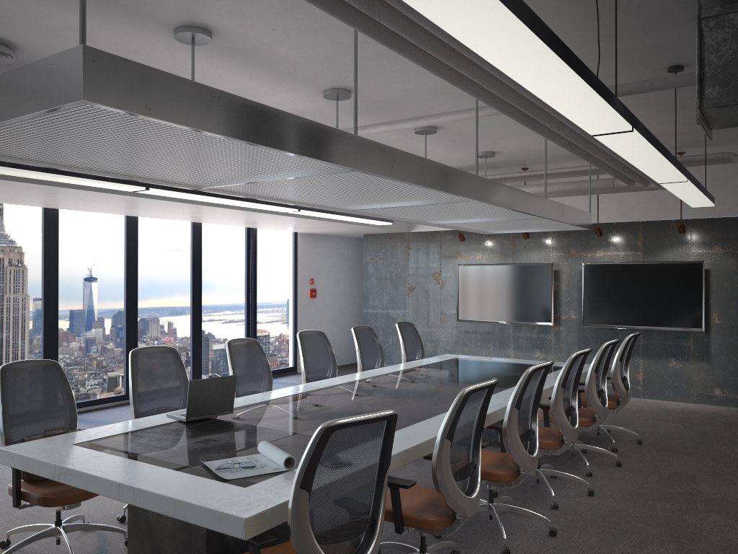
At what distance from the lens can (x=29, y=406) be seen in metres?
3.99

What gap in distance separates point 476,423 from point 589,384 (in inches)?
95.3

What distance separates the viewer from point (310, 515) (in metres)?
2.55

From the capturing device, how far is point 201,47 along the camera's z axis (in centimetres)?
458

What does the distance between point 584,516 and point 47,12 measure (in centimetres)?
492

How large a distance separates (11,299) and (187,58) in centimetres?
430

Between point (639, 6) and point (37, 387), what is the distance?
4436mm

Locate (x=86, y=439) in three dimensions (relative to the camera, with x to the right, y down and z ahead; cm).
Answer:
(-165, 95, 374)

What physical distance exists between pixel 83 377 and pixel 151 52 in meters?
5.03

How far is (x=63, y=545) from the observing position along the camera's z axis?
4.05m

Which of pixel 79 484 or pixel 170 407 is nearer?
pixel 79 484

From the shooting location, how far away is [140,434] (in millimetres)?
3878

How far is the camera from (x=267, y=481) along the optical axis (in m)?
2.96

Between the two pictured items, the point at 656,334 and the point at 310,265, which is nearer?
the point at 656,334

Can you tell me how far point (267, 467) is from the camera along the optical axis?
3.18 m

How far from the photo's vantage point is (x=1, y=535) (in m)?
4.21

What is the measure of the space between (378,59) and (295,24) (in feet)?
2.82

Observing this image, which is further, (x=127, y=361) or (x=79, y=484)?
(x=127, y=361)

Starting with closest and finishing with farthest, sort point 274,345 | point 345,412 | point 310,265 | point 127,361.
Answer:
point 345,412
point 127,361
point 274,345
point 310,265

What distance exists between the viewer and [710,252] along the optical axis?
8.67 m

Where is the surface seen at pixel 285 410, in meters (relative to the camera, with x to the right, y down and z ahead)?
(-0.60, 0.96, 4.62)

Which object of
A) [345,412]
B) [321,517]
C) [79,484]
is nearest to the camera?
[321,517]

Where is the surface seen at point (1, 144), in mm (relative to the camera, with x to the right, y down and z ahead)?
(-1718, -617, 2984)
